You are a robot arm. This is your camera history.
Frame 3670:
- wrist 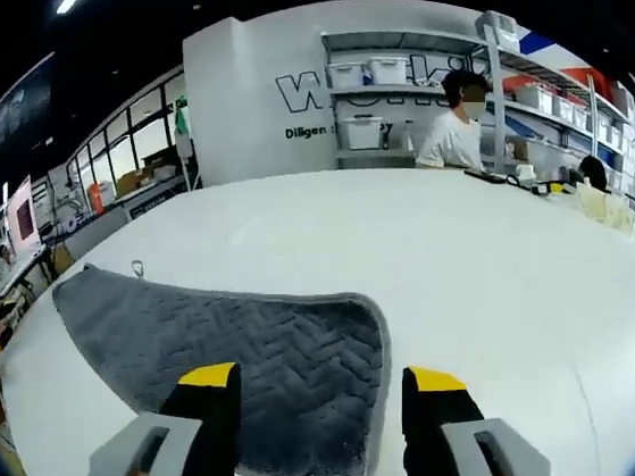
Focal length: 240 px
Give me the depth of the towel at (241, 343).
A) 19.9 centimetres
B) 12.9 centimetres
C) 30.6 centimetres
A) 19.9 centimetres
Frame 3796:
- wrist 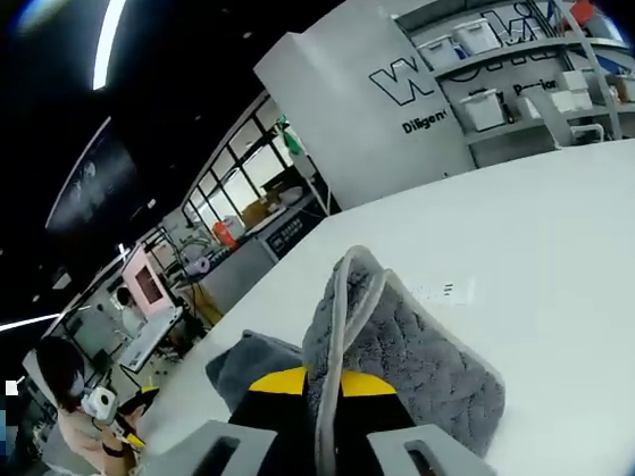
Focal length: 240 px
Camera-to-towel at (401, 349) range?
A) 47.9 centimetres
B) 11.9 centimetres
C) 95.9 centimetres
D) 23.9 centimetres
B) 11.9 centimetres
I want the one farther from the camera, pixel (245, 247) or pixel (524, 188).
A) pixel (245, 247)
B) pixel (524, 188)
A) pixel (245, 247)
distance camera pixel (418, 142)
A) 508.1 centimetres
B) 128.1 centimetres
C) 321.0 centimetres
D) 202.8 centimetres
D) 202.8 centimetres
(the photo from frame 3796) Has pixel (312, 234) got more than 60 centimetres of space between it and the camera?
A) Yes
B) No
A) Yes
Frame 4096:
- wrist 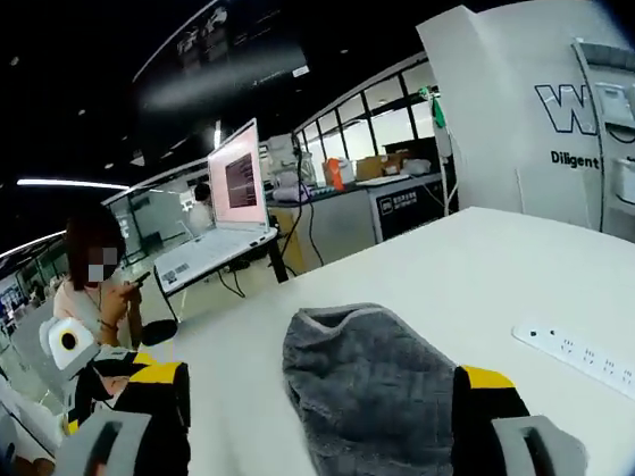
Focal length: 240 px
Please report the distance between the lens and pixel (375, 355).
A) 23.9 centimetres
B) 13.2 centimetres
A) 23.9 centimetres
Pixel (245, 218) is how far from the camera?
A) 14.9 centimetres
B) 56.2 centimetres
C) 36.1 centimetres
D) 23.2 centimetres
B) 56.2 centimetres
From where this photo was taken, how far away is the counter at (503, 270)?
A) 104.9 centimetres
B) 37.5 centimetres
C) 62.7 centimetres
B) 37.5 centimetres
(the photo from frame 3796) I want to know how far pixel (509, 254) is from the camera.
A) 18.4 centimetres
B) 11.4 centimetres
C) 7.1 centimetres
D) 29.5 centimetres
D) 29.5 centimetres
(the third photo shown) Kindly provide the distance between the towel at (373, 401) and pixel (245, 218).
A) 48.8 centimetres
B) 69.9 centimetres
A) 48.8 centimetres
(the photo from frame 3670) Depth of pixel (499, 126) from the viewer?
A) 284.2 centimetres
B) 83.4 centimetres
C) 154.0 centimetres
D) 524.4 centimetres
C) 154.0 centimetres
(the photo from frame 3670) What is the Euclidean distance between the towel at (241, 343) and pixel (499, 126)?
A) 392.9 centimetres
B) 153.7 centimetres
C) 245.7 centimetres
C) 245.7 centimetres
